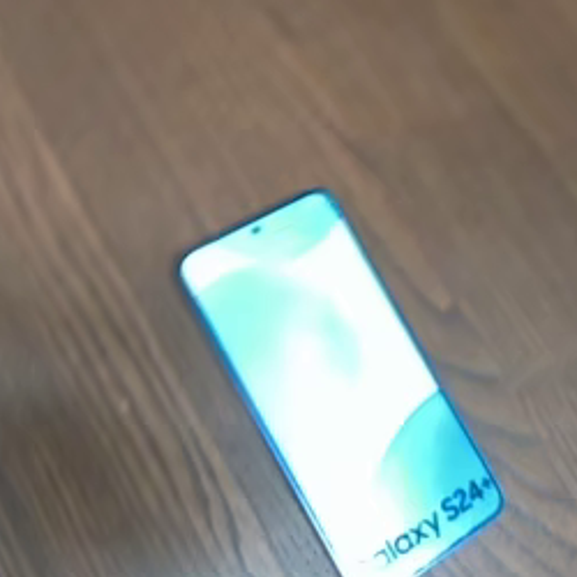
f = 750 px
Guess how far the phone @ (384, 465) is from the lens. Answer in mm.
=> about 307 mm
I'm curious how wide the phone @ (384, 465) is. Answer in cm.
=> about 7.6 cm
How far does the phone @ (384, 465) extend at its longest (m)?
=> about 0.159 m
